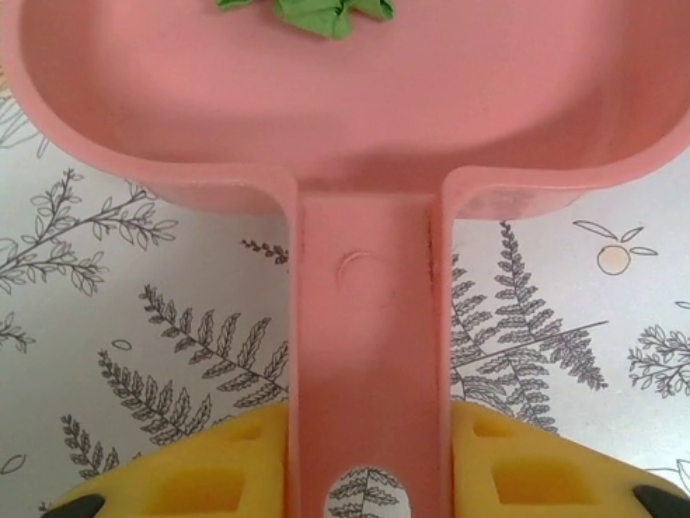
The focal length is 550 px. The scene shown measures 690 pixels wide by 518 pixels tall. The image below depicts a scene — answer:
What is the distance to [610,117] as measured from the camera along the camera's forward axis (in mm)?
122

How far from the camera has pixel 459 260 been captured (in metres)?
0.143

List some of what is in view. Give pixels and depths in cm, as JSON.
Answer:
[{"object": "dustpan", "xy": [366, 104], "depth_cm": 12.5}]

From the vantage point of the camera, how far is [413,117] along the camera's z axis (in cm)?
12.5

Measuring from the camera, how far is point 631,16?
12.2cm

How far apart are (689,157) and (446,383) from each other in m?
0.110

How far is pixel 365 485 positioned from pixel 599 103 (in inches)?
4.21

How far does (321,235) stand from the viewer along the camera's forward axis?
0.086 meters

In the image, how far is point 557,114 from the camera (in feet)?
0.410

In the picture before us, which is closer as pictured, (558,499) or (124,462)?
(558,499)

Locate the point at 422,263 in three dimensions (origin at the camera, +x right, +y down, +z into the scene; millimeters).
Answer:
(12, 1, 86)

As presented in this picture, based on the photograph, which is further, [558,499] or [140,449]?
[140,449]

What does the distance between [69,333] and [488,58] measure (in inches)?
5.00

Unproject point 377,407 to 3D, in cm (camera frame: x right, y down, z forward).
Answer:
(0.5, 2.2, 8.3)

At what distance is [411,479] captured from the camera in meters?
0.081

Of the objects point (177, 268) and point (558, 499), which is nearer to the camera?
point (558, 499)

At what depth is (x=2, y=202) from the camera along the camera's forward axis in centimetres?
15.1

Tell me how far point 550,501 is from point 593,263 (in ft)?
0.277
